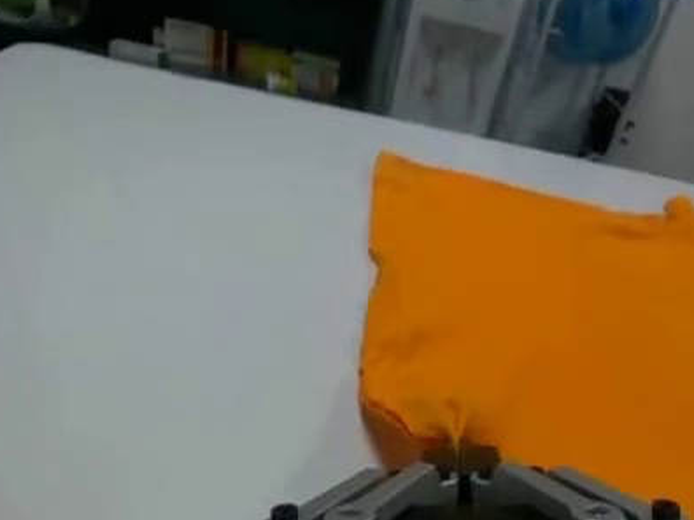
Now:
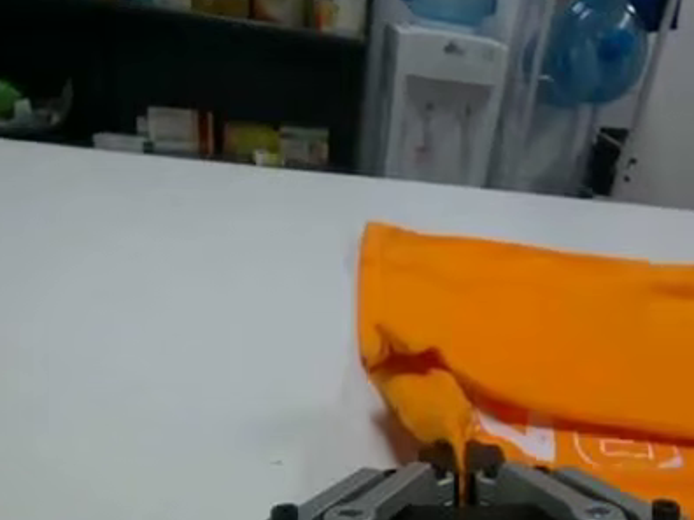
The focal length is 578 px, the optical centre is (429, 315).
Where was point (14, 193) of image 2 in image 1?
[75, 101]
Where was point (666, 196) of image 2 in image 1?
[662, 163]
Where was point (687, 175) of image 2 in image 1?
[685, 144]
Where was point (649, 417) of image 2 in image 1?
[568, 327]
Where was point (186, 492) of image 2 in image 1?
[230, 335]
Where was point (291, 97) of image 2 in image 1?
[307, 23]
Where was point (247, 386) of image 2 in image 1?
[272, 272]
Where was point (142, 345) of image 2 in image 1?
[192, 235]
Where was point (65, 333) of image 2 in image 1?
[133, 219]
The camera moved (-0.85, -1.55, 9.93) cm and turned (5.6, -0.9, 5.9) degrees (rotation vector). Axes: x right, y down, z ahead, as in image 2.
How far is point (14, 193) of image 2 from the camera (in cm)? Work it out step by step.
Same point in image 1: (75, 101)
Lens distortion: small
With the camera's turn undone = (75, 101) rotated by (-5.6, 0.9, -5.9) degrees = (80, 200)
Shift in x = 80 - 14 = 66 px
Pixels from centre = 80 - 429 = -349 px
Depth = (focal length * move right - pixels from centre * move ahead) / shift = (578 * (-0.85) - (-349) * 9.93) / 66 = (-491.3 - (-3465.57)) / 66 = 2974.27 / 66 = 45.1 cm
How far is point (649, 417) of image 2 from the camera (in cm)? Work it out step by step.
Same point in image 1: (568, 327)
Lens distortion: small
With the camera's turn undone = (568, 327) rotated by (-5.6, 0.9, -5.9) degrees = (582, 369)
Shift in x = 582 - 649 = -67 px
Pixels from centre = 582 - 429 = 153 px
Depth = (focal length * move right - pixels from centre * move ahead) / shift = (578 * (-0.85) - 153 * 9.93) / (-67) = (-491.3 - 1519.29) / (-67) = -2010.59 / (-67) = 30.0 cm
